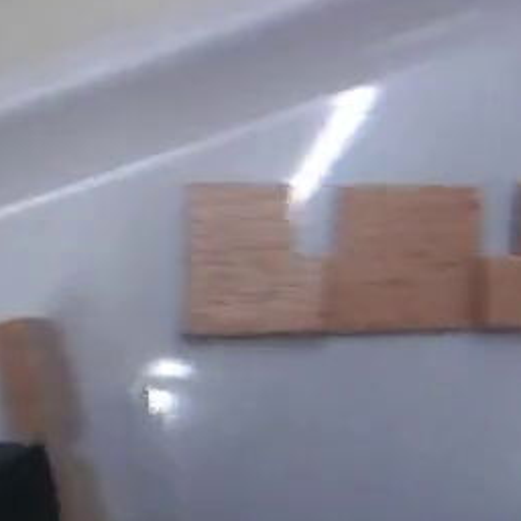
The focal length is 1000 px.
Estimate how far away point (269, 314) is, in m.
0.17
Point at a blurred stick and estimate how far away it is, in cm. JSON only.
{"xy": [37, 395], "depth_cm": 14.4}
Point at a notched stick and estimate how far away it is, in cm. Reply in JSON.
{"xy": [408, 259], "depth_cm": 17.0}
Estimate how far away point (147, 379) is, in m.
0.17
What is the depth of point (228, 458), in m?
0.17
